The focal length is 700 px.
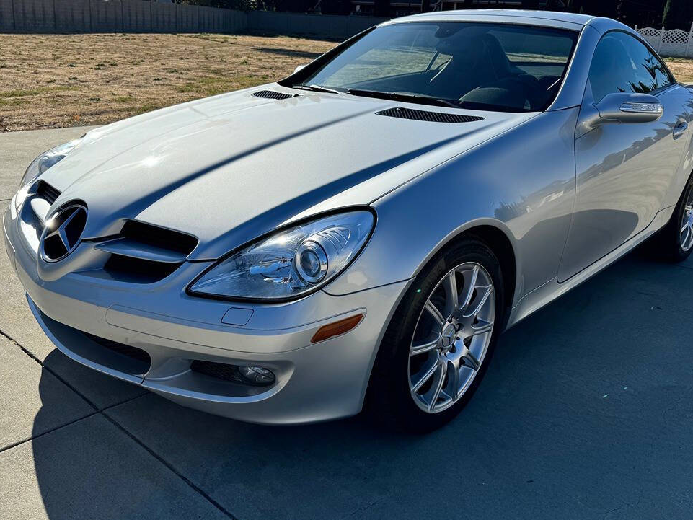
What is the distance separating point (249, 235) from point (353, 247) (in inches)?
13.1

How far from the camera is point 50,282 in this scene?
2409 mm

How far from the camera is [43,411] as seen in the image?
8.85 feet

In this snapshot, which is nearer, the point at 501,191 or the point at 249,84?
the point at 501,191

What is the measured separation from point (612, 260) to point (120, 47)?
81.7 feet

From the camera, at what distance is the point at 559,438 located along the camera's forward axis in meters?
2.68

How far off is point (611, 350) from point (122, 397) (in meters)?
2.29

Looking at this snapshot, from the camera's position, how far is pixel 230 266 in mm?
2160

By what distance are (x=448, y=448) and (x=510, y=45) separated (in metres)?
2.13

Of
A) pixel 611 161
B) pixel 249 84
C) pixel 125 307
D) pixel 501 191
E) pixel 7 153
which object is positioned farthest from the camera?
pixel 249 84

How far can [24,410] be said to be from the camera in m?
2.70

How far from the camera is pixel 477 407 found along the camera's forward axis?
9.46ft

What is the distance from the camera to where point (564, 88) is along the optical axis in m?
3.22

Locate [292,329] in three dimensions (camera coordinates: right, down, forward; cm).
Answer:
(-16, 20, 206)

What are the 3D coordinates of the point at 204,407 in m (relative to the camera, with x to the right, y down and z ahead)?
(-0.45, 0.47, 2.23)

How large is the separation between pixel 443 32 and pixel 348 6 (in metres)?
49.4

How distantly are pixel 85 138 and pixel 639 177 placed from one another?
2800mm

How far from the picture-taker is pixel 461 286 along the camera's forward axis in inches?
103

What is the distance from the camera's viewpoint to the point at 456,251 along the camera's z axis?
2434mm

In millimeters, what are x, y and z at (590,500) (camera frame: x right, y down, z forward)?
(822, 810, 2341)

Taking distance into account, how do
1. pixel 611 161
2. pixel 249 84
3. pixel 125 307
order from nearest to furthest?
1. pixel 125 307
2. pixel 611 161
3. pixel 249 84

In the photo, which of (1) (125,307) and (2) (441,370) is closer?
(1) (125,307)

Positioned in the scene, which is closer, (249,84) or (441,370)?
(441,370)
